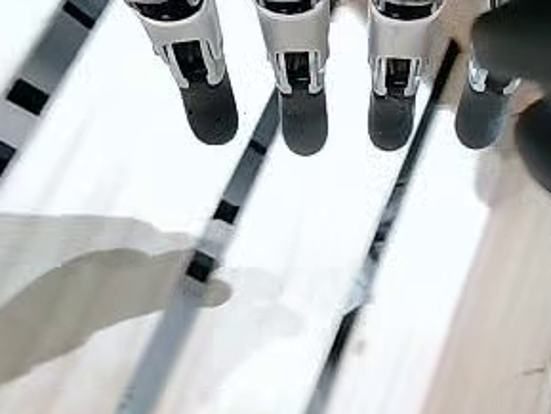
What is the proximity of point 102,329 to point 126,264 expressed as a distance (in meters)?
0.026

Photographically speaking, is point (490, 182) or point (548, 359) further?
point (490, 182)

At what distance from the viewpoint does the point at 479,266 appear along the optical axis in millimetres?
325

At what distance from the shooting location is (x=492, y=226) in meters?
0.331

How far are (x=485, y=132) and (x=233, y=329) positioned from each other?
139mm

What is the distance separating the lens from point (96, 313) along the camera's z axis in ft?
0.750

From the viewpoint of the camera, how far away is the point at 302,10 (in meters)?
0.146

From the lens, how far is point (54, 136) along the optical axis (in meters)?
0.228

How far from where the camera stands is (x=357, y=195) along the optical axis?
11.58 inches

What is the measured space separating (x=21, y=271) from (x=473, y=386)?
0.699 ft

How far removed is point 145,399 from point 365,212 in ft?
0.440

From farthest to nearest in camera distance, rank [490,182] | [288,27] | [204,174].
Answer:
[490,182]
[204,174]
[288,27]

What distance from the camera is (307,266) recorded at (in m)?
0.278

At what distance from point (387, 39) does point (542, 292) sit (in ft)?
0.622

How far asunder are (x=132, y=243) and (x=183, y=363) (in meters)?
0.053

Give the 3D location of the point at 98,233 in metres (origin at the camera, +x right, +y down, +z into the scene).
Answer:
(-0.065, 0.011, 0.232)

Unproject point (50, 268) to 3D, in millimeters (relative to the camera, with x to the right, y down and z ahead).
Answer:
(-78, 22, 222)

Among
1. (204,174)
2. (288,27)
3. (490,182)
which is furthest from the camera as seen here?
(490,182)

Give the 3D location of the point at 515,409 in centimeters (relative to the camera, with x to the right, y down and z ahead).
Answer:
(11.4, 9.6, 26.6)

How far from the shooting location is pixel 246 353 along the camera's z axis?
0.849ft

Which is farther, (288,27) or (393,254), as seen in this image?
(393,254)

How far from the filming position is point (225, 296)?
0.256 meters
